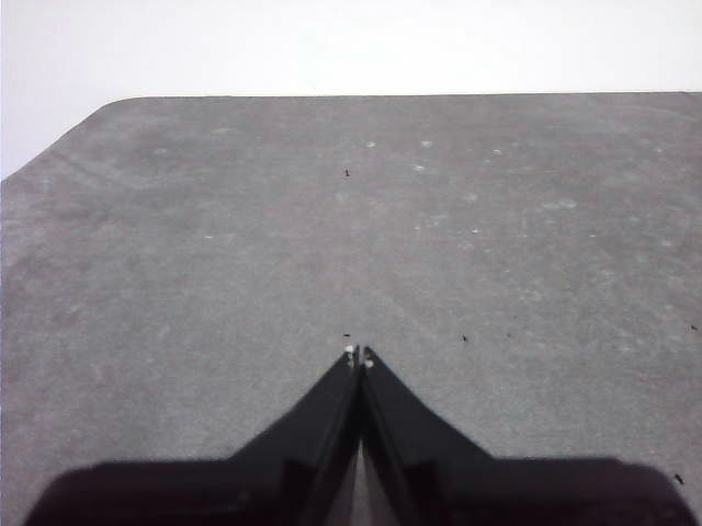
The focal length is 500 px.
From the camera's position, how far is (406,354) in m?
0.295

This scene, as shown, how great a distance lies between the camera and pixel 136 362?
0.292 meters

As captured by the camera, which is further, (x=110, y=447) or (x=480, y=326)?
(x=480, y=326)

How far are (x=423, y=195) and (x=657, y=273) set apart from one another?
201mm

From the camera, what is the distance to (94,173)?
0.517 metres

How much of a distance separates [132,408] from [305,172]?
12.22 inches

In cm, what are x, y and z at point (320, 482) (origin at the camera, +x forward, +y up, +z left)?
(7.9, -3.4, 0.6)

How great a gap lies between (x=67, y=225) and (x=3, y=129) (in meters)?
0.461

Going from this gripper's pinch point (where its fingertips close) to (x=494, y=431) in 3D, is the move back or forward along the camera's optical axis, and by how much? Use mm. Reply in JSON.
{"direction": "forward", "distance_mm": 119}

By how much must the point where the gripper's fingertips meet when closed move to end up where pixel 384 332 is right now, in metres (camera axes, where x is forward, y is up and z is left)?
(0.178, -0.016, -0.016)

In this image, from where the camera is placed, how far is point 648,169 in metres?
0.519

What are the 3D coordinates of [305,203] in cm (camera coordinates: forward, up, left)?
(45.7, 5.6, 4.9)

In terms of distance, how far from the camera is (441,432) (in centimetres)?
8.7

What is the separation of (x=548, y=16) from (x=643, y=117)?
192 mm

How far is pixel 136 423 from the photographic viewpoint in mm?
256

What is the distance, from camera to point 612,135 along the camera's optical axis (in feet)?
1.982

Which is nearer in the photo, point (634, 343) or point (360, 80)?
point (634, 343)

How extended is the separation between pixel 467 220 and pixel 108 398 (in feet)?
0.984

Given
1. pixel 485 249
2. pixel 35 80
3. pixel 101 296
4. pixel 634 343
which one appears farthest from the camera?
pixel 35 80

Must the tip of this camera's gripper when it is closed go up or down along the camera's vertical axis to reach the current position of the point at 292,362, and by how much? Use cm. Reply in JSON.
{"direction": "down", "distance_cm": 3.1}

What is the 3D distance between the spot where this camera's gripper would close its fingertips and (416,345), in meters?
0.174

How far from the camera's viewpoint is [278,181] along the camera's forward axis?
497 millimetres

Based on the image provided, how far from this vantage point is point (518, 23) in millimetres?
705

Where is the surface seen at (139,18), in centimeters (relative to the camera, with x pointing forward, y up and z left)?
(69.1, 34.0, 30.3)

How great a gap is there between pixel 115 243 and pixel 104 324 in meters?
0.103

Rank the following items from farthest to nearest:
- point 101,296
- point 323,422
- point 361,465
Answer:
point 101,296, point 361,465, point 323,422

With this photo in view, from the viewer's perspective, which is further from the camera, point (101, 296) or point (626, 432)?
point (101, 296)
